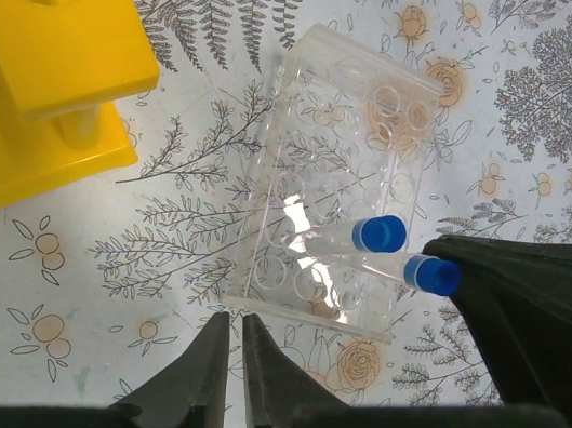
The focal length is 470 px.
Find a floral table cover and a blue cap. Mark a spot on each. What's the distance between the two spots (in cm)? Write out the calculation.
Floral table cover: pixel (32, 305), depth ~ 19.9 cm
Blue cap: pixel (380, 232), depth ~ 15.5 cm
Offset across the image ~ 13.9 cm
Depth offset = 19.9 - 15.5 = 4.4 cm
Straight-line distance = sqrt(offset across the image**2 + depth offset**2) = sqrt(13.9**2 + 4.4**2) = 14.6 cm
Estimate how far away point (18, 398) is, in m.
0.20
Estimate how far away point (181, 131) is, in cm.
22.2
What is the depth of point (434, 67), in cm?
27.2
